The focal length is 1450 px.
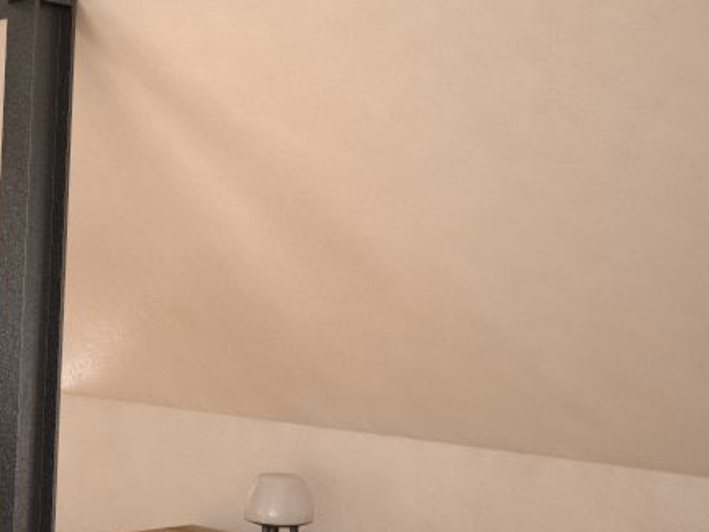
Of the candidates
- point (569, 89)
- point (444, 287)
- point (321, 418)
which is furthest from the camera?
point (321, 418)

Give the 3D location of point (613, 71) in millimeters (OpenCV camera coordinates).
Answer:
(564, -428, 3235)

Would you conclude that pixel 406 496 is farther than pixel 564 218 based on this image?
Yes

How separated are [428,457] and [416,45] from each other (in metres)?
2.01

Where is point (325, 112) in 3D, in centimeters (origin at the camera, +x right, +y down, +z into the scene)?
(-8, -41, 384)

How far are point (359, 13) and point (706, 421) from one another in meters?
1.58

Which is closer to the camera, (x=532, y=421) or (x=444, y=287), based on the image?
(x=444, y=287)

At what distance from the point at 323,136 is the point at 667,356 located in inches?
43.2

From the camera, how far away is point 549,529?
4754mm

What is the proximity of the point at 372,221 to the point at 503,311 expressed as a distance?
455 mm

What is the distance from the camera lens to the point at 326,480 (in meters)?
5.38

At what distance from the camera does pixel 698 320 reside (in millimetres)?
3817

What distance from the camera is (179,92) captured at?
408 centimetres

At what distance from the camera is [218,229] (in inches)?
181

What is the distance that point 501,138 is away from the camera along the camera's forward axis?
3.59 m

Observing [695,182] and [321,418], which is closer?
[695,182]

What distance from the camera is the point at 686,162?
11.0 feet

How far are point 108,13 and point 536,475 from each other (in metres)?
2.05

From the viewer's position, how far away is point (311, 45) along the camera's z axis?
3640mm

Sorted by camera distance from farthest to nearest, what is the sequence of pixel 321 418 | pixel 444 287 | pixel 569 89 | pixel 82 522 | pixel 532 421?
1. pixel 82 522
2. pixel 321 418
3. pixel 532 421
4. pixel 444 287
5. pixel 569 89

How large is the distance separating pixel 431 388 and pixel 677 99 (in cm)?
179

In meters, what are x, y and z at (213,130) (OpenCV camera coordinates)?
(-0.41, -0.39, 4.15)

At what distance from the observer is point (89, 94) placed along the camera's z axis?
431 centimetres
